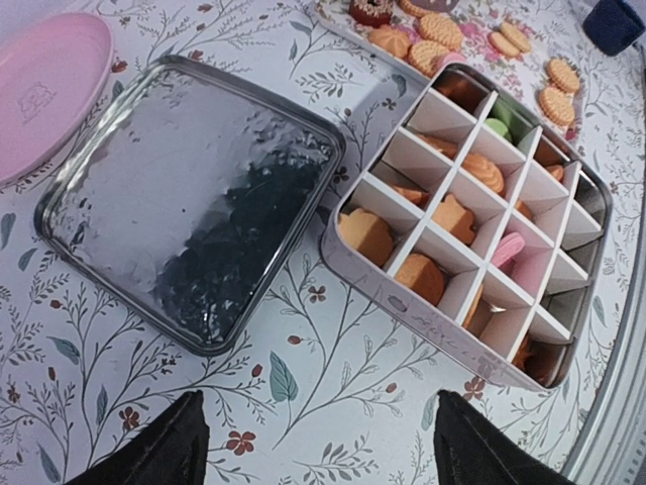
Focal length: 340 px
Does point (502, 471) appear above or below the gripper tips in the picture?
Point (502, 471) appears below the gripper tips in the picture.
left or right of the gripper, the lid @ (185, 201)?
Left, as far as I can tell.
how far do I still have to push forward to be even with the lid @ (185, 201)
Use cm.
Close to 15.0 cm.
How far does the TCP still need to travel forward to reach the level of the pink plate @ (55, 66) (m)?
Around 0.226 m forward.
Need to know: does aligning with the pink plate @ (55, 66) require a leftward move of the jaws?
Yes
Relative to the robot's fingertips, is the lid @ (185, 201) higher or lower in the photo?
In the photo, the lid @ (185, 201) appears higher than the robot's fingertips.
